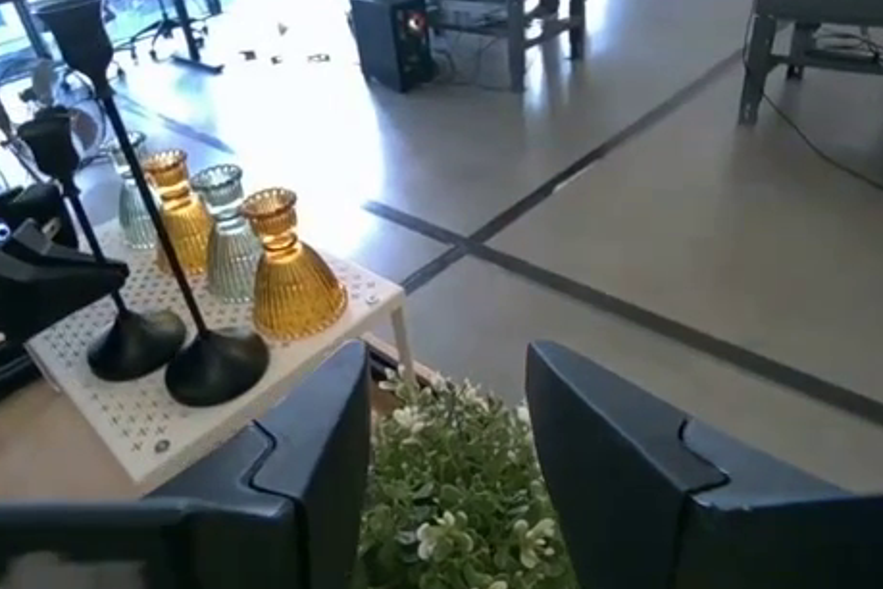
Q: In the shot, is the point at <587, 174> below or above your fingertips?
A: Above
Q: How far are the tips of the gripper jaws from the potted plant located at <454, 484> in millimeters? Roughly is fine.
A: Around 150 mm
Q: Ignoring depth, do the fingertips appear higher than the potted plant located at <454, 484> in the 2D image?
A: Yes
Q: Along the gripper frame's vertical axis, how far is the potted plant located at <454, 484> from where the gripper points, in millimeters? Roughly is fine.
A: 108 mm down
